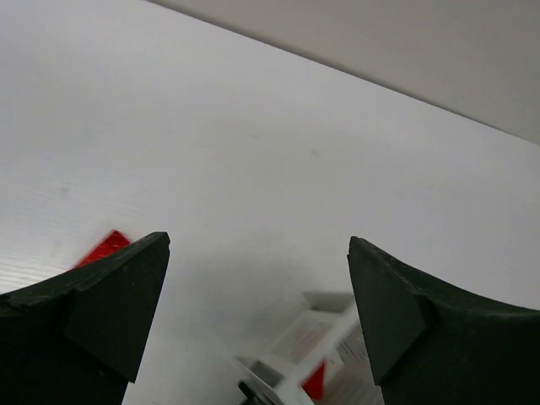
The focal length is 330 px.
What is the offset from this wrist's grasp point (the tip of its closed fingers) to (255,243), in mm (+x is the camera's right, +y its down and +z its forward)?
(-11, 28, 242)

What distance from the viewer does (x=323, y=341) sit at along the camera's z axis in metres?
0.27

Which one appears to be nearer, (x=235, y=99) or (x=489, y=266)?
(x=235, y=99)

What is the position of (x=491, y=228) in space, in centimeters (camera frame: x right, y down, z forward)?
(35.3, 3.6, 52.3)

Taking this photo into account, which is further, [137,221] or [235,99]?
[235,99]

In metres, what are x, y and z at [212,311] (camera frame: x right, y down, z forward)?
(-0.063, 0.115, 0.358)

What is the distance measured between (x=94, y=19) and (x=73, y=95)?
104 mm

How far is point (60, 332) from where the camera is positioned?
75 millimetres

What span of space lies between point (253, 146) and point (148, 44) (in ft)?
0.59

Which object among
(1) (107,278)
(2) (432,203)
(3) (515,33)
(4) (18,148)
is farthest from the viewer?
(2) (432,203)

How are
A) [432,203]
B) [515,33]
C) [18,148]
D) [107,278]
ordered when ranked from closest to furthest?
[107,278] → [18,148] → [515,33] → [432,203]

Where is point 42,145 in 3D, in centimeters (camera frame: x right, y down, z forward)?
(-23.7, -6.3, 34.1)

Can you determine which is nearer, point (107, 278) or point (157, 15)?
point (107, 278)

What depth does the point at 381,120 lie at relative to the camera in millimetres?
499

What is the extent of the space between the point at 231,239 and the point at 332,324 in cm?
15.0

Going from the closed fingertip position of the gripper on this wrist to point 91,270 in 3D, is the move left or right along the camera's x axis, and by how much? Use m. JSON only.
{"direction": "left", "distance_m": 0.047}

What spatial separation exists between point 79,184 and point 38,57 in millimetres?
151

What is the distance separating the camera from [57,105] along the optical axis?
0.35 metres

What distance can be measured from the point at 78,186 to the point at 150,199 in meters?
0.07

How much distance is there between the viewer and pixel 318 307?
39.8 centimetres

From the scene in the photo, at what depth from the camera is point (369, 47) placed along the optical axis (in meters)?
0.44

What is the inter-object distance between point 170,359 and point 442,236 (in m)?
0.40

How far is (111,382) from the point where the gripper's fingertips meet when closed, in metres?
0.07

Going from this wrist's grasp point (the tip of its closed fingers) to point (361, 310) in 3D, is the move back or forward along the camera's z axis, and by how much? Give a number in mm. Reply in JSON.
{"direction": "back", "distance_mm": 23}

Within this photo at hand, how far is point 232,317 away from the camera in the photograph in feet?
1.19

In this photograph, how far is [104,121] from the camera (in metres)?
0.37

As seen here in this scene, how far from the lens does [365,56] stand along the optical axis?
0.46 m
